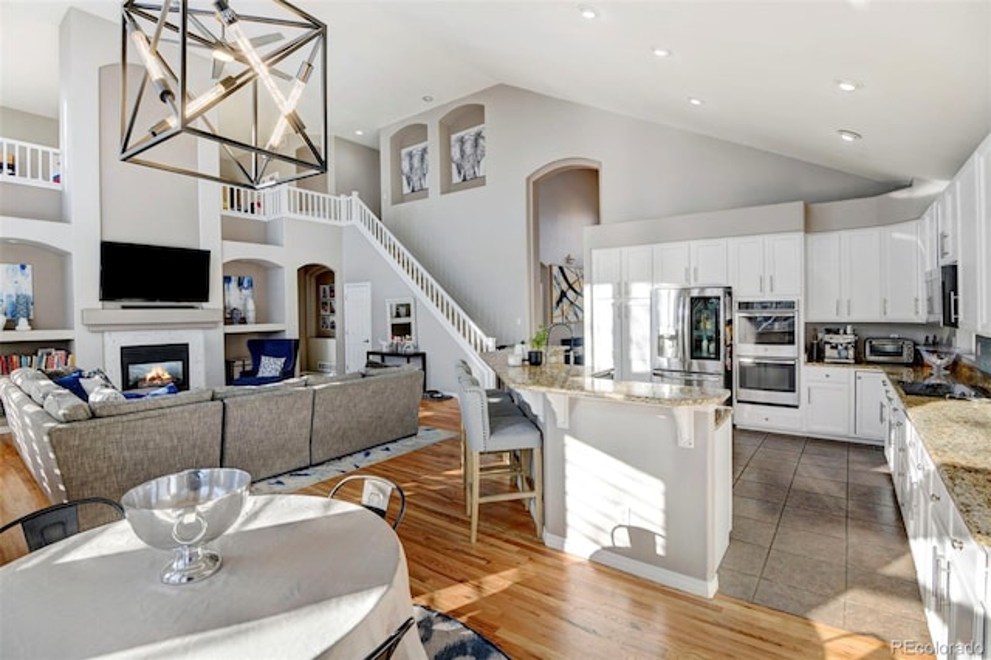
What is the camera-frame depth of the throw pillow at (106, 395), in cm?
424.6
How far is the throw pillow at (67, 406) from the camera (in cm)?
327.5
